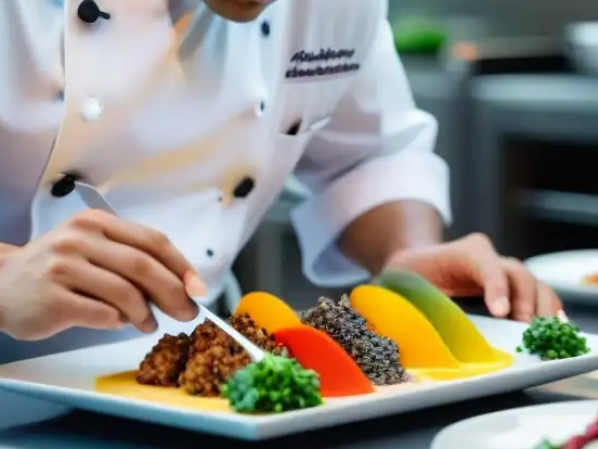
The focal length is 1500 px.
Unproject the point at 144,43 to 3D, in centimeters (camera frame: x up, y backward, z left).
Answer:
(22, -181, 19)

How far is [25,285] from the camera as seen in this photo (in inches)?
53.4

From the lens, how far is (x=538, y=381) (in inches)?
55.3

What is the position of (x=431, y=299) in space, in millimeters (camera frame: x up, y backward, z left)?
(-76, -1512, -134)

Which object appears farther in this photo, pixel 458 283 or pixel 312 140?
pixel 312 140

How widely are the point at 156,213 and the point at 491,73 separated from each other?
104 inches

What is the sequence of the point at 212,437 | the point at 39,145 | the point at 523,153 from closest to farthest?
the point at 212,437, the point at 39,145, the point at 523,153

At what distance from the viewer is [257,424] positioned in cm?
116

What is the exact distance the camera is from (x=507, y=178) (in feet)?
14.1

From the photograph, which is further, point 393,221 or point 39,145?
point 393,221

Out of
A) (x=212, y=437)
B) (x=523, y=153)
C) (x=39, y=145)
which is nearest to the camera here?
(x=212, y=437)

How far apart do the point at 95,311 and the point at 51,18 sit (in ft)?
1.90

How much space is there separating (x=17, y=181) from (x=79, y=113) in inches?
5.4

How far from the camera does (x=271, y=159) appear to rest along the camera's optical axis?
6.79 ft

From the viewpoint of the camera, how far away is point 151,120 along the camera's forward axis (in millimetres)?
1831

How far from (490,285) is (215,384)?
0.50 meters

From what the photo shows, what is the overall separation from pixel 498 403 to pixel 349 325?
0.16 metres

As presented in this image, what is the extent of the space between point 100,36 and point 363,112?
1.92 feet

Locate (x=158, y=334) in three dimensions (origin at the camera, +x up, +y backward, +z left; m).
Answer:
(-0.12, -1.65, 0.15)

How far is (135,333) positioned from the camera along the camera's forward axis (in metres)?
1.89

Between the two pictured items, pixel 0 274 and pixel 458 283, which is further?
pixel 458 283

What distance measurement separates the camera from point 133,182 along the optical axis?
186cm

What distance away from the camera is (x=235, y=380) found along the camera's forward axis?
4.02ft
